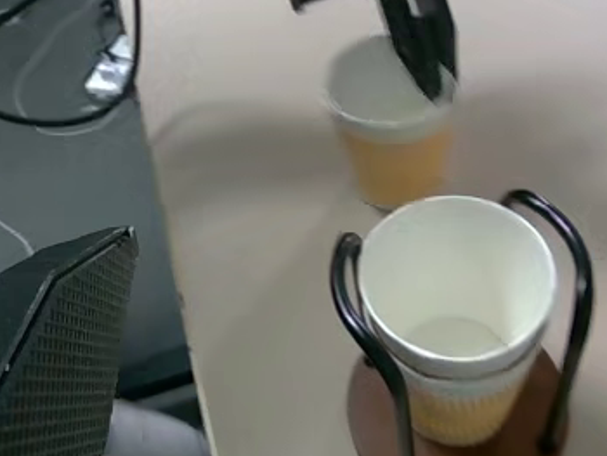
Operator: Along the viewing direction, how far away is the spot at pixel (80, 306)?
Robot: Roughly 8.2 centimeters.
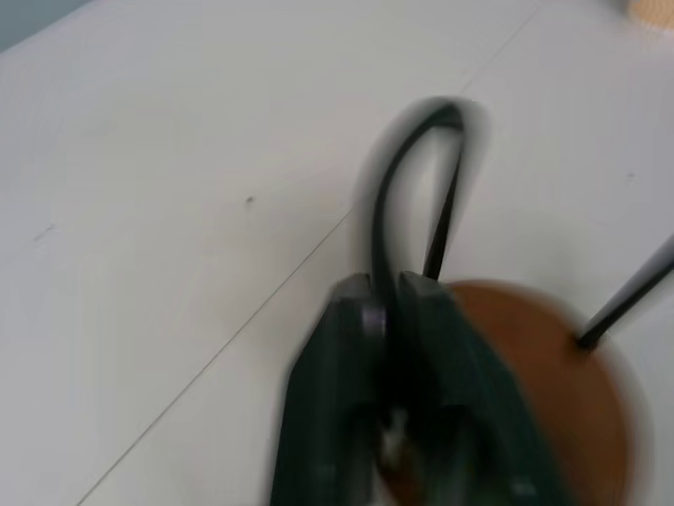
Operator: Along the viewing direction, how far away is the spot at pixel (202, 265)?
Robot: Roughly 22.3 centimeters.
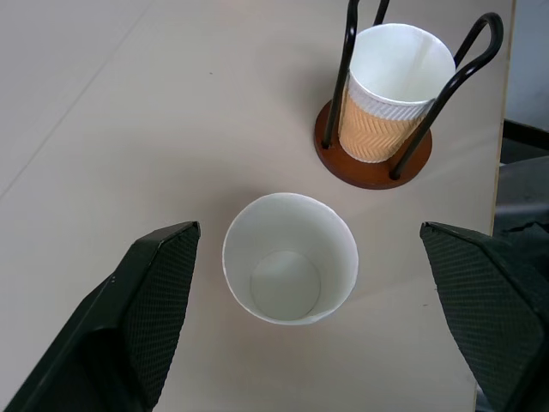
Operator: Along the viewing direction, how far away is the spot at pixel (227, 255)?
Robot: Roughly 19.2 centimeters.
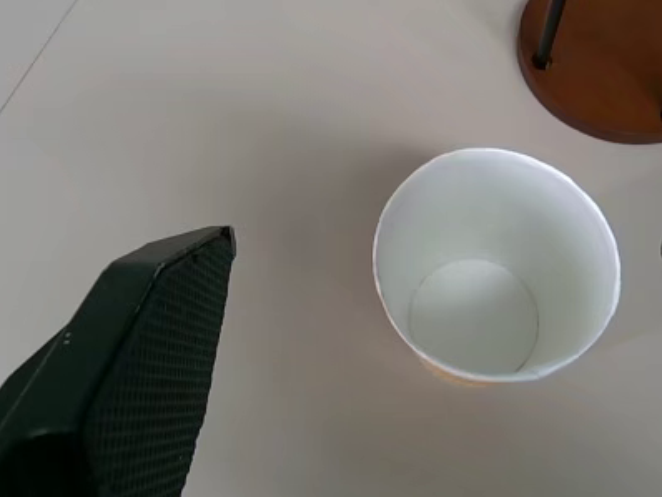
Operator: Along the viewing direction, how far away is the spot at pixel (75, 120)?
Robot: Roughly 32.3 centimeters.
